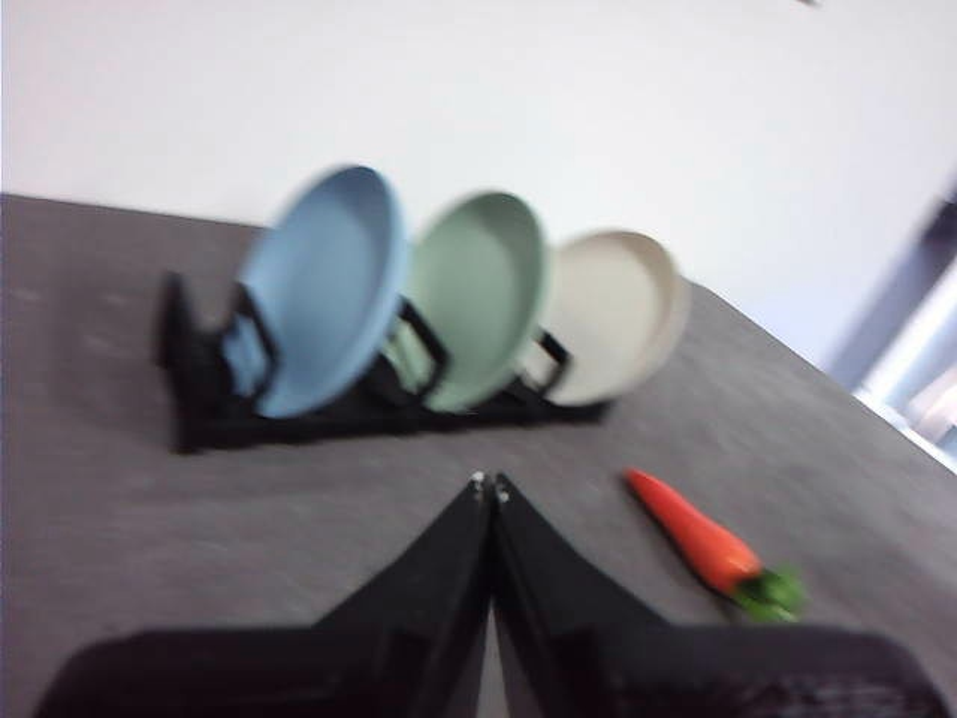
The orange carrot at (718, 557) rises 4 centimeters from the table.
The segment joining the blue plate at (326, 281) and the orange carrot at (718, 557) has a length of 37 centimeters.
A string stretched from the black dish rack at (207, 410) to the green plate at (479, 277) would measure 26 centimeters.
